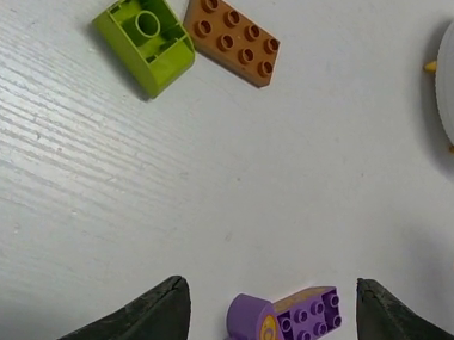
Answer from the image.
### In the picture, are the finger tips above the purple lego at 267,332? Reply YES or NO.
YES.

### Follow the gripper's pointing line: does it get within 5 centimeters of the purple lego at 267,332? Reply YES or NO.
NO.

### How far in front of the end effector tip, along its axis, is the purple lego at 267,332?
About 5 centimeters.

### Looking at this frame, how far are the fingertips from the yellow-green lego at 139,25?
About 17 centimeters.

